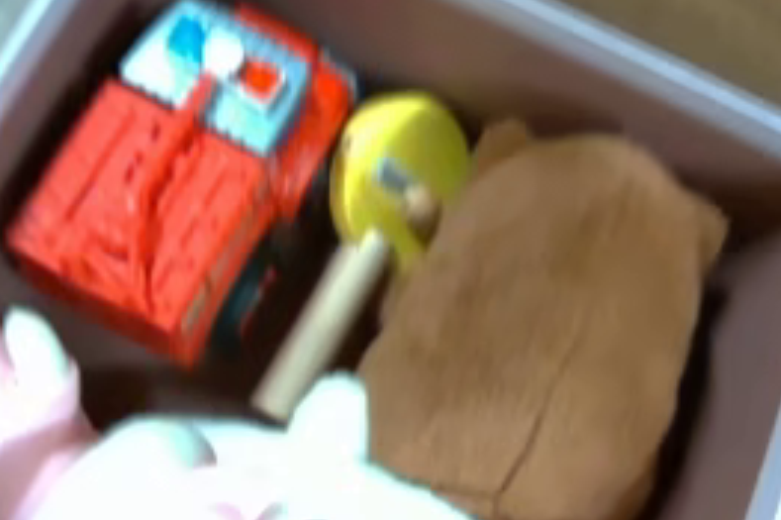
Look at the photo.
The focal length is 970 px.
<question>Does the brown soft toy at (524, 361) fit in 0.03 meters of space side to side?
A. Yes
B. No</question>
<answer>B.</answer>
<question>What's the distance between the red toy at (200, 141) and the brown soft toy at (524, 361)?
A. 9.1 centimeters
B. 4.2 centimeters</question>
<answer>A.</answer>
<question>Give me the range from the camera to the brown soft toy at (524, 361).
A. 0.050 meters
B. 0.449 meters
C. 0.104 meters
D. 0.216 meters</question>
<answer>D.</answer>
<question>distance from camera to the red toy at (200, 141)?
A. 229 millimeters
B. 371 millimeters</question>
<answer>A.</answer>
